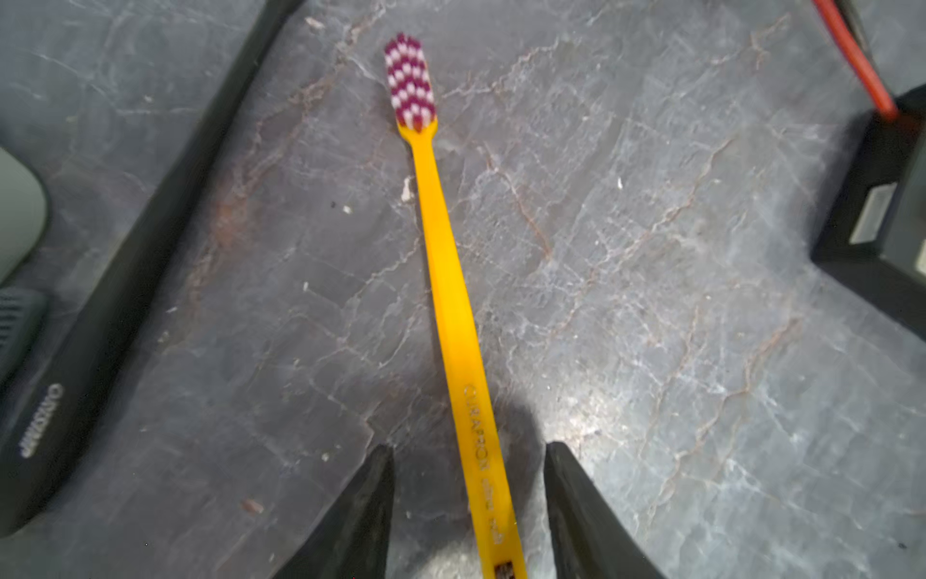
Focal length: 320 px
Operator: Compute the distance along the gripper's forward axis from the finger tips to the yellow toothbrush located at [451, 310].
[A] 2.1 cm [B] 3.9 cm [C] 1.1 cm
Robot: [A] 2.1 cm
